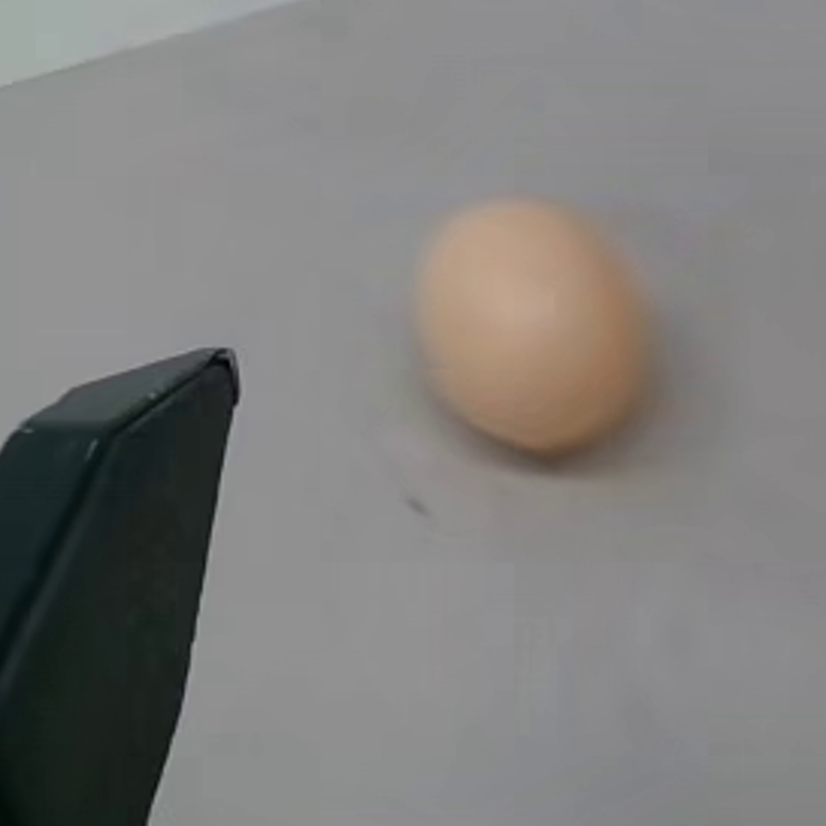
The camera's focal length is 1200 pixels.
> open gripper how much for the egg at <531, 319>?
3.9 cm.
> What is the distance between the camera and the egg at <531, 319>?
19.7 cm.
